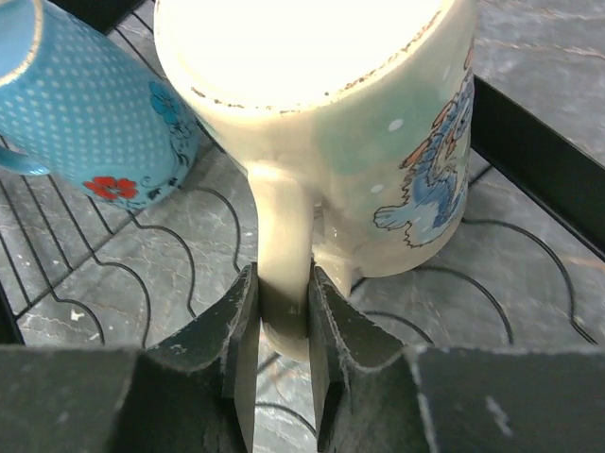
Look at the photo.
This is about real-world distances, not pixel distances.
The Euclidean distance from the spot at (373,116) to the spot at (40,311) measures 29.0 centimetres.
The spot at (40,311) sits 28.1 centimetres from the camera.
In this image, the depth of the spot at (262,283) is roughly 12.4 centimetres.
The estimated depth of the spot at (415,209) from the camera is 13.8 centimetres.
From the viewpoint of this photo, the spot at (208,110) is 9.2 centimetres away.
In camera coordinates, the spot at (499,380) has a depth of 3.3 centimetres.
The spot at (373,116) has a depth from the camera of 8.9 centimetres.
